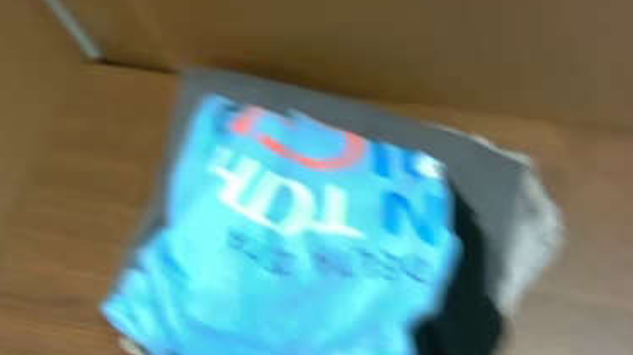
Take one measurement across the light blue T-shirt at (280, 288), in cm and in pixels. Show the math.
Real size ≈ 17.7 cm
Opposite edges: (159, 232), (412, 350)
Size in the image = √((412 - 159)² + (350 - 232)²) = 279 px
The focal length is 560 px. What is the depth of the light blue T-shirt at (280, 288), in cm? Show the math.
Distance from the camera = focal length × real size / size in the image = 560 × 17.7 / 279 = 35.5 cm
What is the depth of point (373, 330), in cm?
30.9
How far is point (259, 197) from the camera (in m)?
0.352
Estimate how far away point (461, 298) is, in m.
0.335
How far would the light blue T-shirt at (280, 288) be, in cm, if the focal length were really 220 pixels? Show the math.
Distance from the camera = focal length × real size / size in the image = 220 × 17.7 / 279 = 14.0 cm
